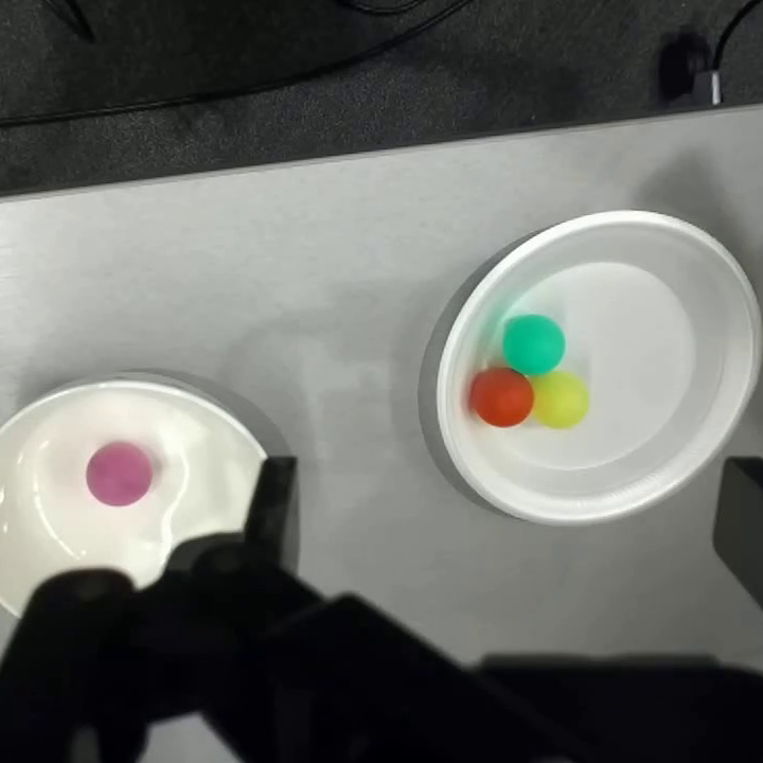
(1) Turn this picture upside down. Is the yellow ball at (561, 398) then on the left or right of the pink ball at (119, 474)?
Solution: Left
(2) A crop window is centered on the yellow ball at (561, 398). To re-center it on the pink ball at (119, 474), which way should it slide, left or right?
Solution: Left
